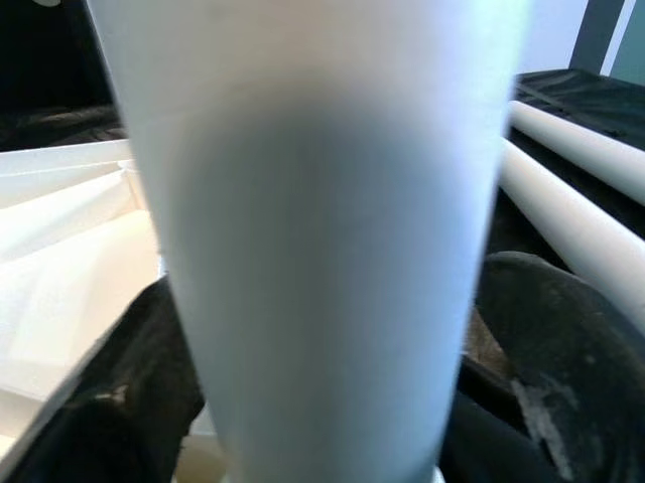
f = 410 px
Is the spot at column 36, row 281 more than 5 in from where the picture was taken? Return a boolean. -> true
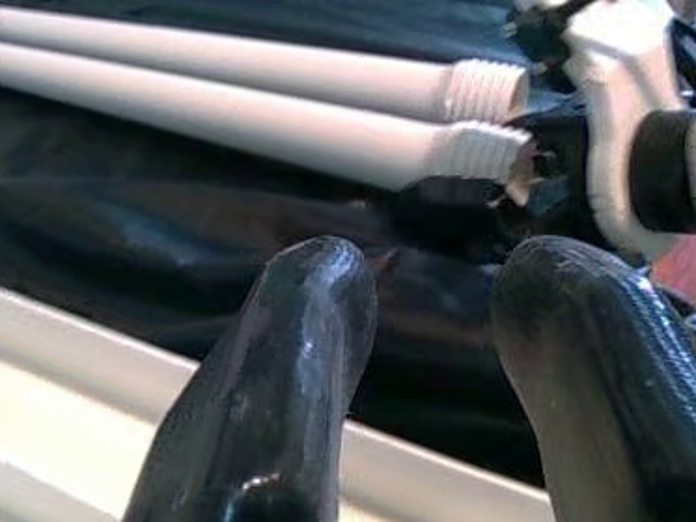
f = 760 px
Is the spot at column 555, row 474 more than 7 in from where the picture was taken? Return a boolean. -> false
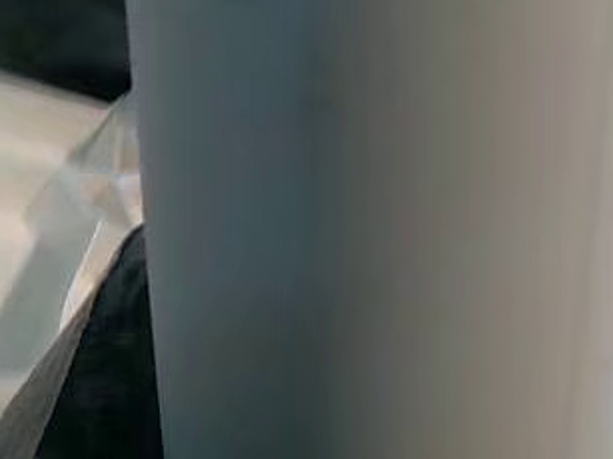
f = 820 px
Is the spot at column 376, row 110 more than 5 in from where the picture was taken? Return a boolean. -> false
